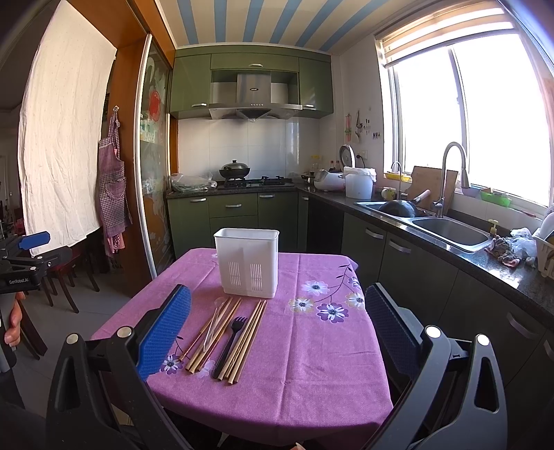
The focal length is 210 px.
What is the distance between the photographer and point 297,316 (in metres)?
0.441

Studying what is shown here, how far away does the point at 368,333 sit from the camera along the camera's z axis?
14.53 inches

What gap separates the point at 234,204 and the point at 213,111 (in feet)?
3.258

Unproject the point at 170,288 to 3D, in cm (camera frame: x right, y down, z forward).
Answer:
(-29.2, 16.9, 52.8)

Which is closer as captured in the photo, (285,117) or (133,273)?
(133,273)

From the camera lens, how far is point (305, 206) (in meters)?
1.927

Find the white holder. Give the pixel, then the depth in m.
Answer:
[247,263], 0.480 m

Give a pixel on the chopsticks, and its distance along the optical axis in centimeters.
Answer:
(247, 337), 37.6 centimeters

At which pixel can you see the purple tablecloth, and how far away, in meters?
(311, 364), 0.310 meters

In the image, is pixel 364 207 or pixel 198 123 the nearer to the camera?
pixel 364 207

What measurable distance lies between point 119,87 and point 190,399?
1.844 metres

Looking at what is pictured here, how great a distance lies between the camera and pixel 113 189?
3.753ft

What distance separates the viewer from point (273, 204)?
2.075m

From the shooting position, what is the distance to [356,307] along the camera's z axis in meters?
0.452

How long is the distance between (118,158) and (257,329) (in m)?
1.462

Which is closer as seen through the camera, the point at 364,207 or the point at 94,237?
the point at 364,207

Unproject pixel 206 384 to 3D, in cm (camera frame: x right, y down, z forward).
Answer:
(-11.0, 25.1, 26.2)

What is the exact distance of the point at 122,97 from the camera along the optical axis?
1.036 m

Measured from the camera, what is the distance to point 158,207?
166.0 centimetres

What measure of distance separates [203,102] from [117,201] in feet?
4.243
